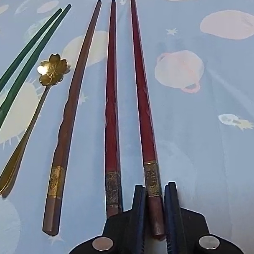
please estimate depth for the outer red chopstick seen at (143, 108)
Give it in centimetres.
approx. 15.8 cm
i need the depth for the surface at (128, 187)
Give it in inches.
approx. 5.2 in
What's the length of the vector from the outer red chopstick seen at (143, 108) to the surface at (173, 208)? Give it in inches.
approx. 3.0 in
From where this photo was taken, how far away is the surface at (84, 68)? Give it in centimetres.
approx. 19.8 cm
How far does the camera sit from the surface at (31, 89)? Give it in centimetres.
approx. 20.5 cm
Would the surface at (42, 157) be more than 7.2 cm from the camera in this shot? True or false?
true
